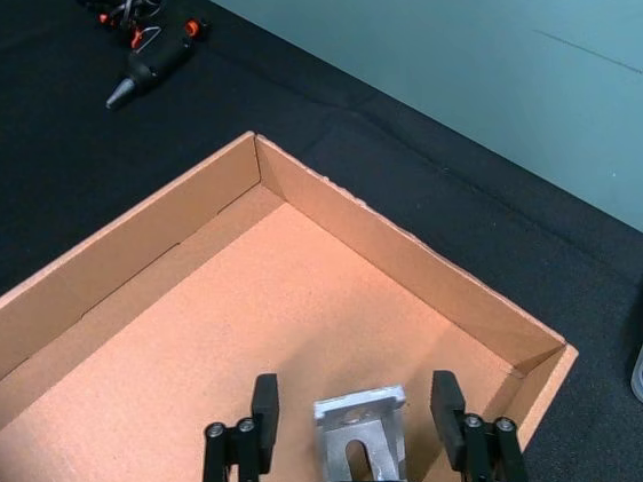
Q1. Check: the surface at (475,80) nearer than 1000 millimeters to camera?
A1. yes

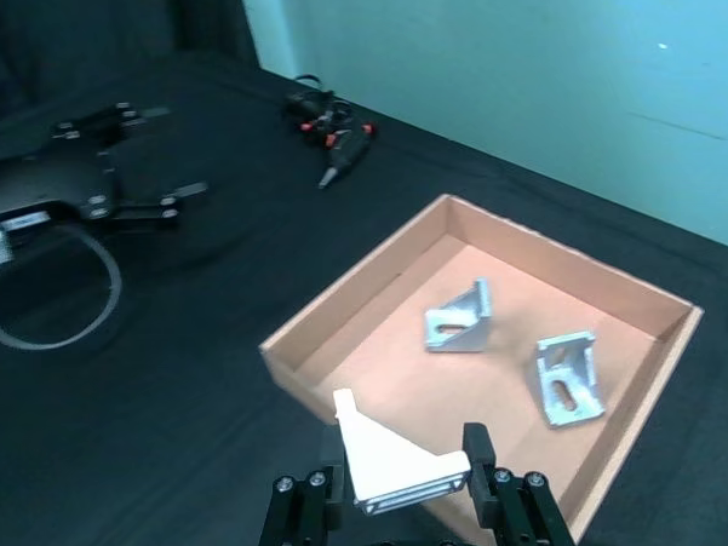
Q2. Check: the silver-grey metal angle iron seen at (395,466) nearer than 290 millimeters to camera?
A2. yes

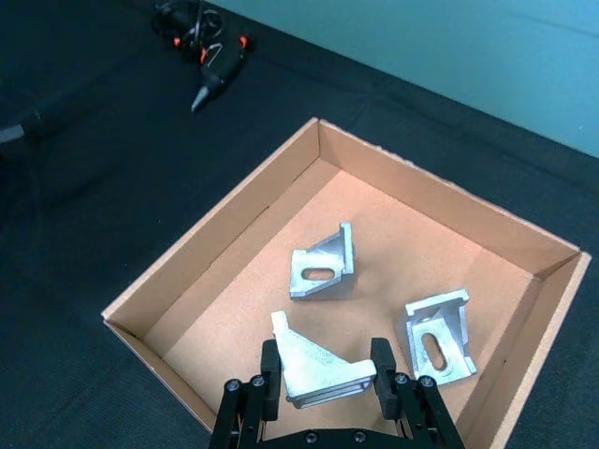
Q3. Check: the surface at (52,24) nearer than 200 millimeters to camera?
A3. no

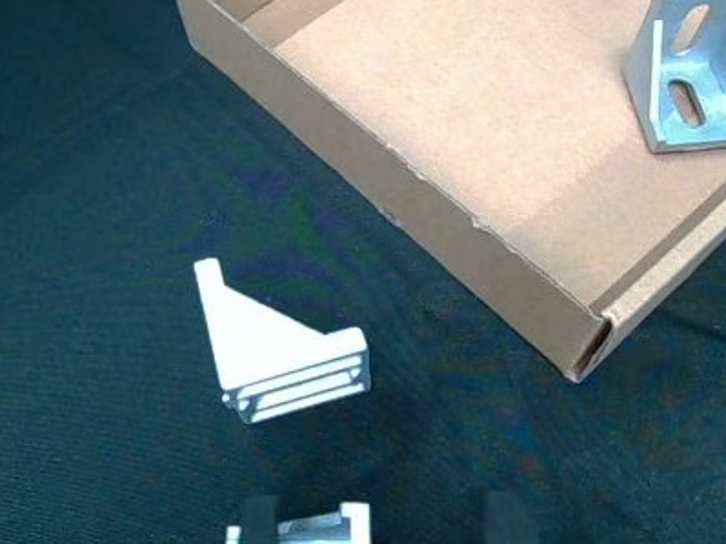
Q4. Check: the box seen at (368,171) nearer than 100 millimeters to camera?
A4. no

